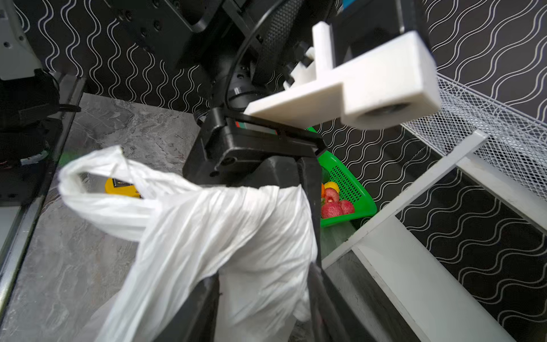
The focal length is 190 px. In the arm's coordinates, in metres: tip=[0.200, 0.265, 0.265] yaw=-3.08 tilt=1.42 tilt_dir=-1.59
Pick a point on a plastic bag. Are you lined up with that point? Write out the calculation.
Plastic bag: at (242, 232)
Spot straight below the gripper: (261, 275)
Offset right in the picture ~ -0.019 m
Offset up in the picture ~ 0.004 m
Picture right, in the arm's axes = (cos(yaw), sin(yaw)) = (cos(-3.08), sin(-3.08)) = (-0.998, -0.062)
Picture up, in the arm's axes = (-sin(yaw), cos(yaw)) = (0.062, -0.998)
Move = offset right * picture right + offset up * picture up = -0.019 * (-0.998, -0.062) + 0.004 * (0.062, -0.998) = (0.019, -0.003) m
Goal = tip + move = (0.200, 0.265) + (0.019, -0.003) = (0.219, 0.262) m
Distance to move = sqrt(0.019**2 + (-0.003)**2) = 0.019 m
Lined up (within 0.02 m)? 0.019 < 0.02, so yes
